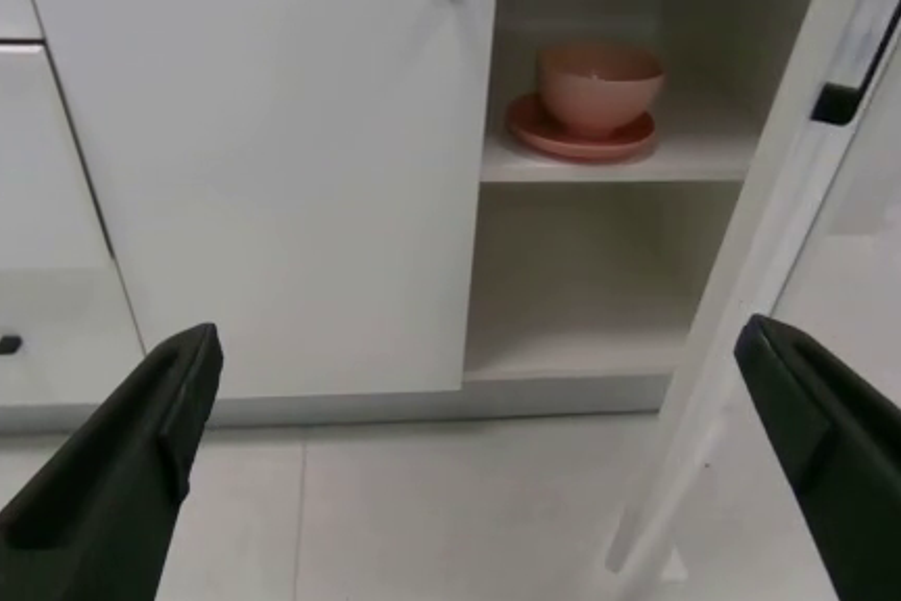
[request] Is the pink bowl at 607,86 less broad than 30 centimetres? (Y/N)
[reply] Y.
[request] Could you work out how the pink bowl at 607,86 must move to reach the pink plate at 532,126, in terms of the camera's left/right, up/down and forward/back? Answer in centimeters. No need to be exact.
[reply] 7 to the left, 2 down and 5 forward
